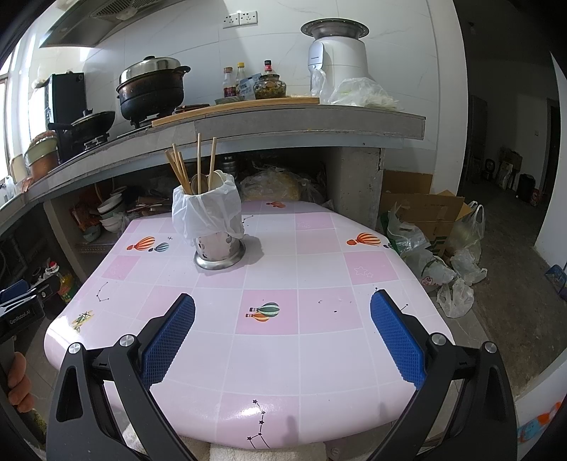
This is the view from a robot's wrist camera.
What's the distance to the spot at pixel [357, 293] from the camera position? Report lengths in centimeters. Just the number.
35.6
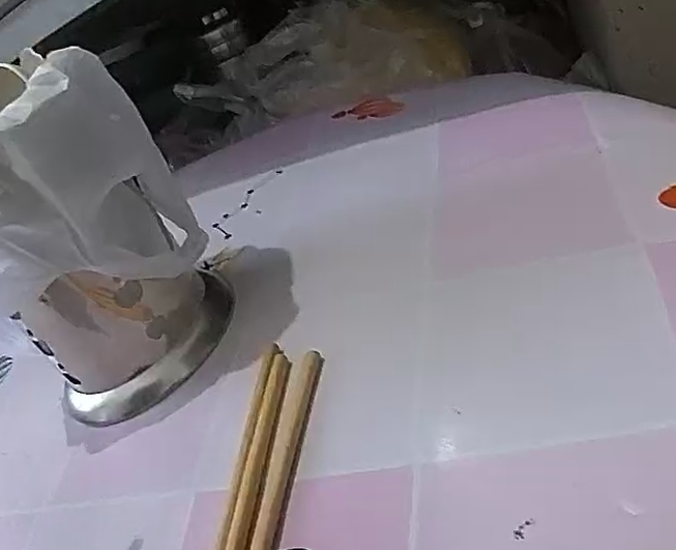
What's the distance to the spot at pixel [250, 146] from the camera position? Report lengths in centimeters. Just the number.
53.4
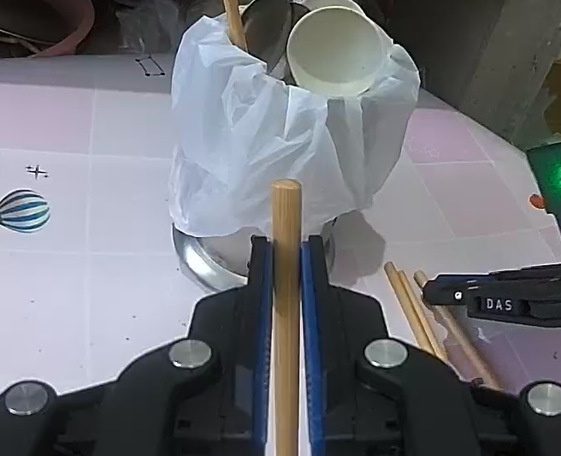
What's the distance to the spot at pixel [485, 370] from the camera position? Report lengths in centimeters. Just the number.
35.0
